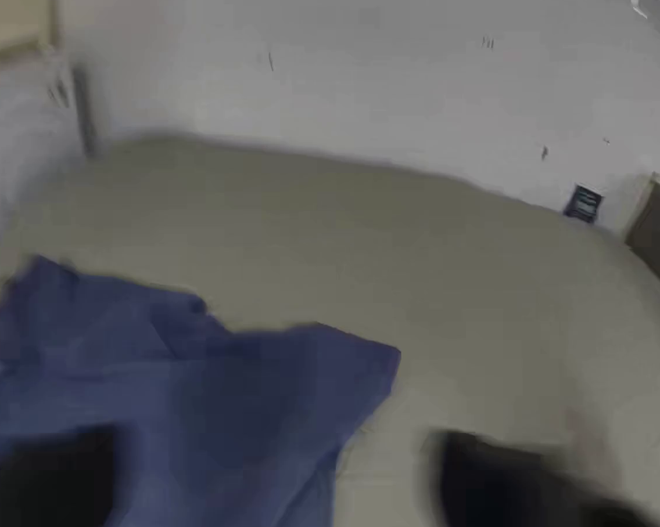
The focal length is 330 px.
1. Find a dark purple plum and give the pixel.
I can't see the dark purple plum here.
2. What's the camera depth reading for point 444,247? (Unit: metres)
0.666 m
